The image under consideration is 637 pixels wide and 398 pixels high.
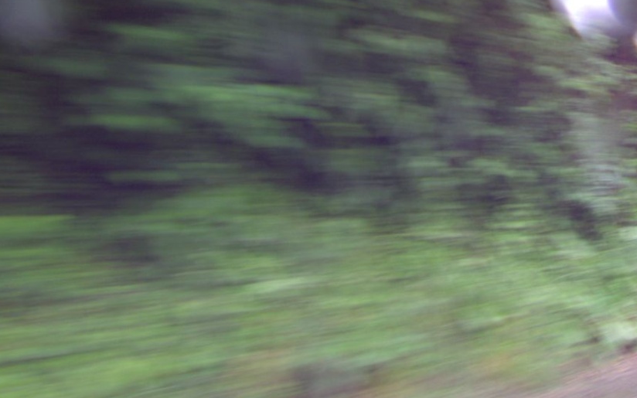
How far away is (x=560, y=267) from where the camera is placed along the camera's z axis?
5464mm

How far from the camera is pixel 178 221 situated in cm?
396

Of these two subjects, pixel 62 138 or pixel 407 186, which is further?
pixel 407 186

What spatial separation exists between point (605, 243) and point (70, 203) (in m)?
4.16

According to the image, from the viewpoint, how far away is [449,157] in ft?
16.5

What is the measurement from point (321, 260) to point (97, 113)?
148 cm

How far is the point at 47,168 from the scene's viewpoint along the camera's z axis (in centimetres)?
397

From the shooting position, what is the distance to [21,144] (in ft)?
12.5

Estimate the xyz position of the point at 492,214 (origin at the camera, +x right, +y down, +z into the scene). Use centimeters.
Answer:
(127, 11, 548)

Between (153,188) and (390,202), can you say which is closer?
(153,188)

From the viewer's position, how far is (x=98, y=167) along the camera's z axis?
4.13m

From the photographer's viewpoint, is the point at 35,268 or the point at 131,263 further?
the point at 131,263

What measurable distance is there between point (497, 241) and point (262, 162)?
1.76m

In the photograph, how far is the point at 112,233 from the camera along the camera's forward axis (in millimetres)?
3812

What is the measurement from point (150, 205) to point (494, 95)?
9.40 ft

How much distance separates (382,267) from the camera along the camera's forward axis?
14.8ft

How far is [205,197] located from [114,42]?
889 millimetres

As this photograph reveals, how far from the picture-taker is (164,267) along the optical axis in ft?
12.4

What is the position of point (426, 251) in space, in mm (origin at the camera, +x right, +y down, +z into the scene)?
(669, 310, 4685)

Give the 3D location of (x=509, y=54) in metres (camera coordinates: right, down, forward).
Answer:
(1.47, -1.07, 5.77)

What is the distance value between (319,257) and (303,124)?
97 centimetres

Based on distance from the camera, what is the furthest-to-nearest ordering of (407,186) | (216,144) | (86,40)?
1. (407,186)
2. (216,144)
3. (86,40)

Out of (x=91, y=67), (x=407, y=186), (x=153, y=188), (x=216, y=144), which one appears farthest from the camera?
(x=407, y=186)
